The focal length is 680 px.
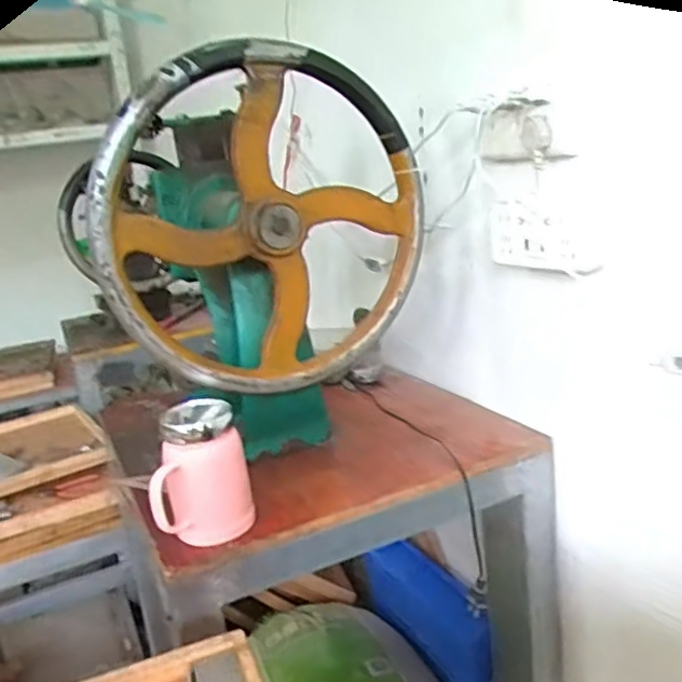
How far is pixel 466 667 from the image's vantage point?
3.761ft

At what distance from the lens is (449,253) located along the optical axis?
1006 millimetres

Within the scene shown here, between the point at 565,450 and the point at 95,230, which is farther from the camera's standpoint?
the point at 565,450

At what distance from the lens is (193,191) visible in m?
0.959

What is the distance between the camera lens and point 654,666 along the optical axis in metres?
0.797

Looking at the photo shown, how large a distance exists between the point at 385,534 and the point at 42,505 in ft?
2.598

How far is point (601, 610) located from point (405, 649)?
0.470m

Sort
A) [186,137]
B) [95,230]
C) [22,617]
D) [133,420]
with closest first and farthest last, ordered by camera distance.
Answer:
[95,230]
[186,137]
[133,420]
[22,617]

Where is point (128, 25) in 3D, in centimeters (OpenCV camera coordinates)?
(-80.8, -120.3, 260.9)

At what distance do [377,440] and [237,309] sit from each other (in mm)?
280

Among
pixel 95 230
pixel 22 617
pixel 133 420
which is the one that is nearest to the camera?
pixel 95 230

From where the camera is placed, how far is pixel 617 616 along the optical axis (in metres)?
0.843

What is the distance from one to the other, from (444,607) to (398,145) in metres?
0.818

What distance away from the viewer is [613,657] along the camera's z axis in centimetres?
86.5

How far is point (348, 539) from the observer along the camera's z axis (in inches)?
30.59

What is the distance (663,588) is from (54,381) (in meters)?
1.989

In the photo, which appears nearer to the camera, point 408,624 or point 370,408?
point 370,408

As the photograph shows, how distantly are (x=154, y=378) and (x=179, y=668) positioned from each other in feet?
7.502

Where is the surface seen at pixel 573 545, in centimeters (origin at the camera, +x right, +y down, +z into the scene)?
(30.8, 27.0, 90.5)

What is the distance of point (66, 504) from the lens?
4.133 feet

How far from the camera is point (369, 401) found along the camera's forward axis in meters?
1.062

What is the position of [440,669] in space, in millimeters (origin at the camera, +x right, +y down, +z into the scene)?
(175, 578, 1203)
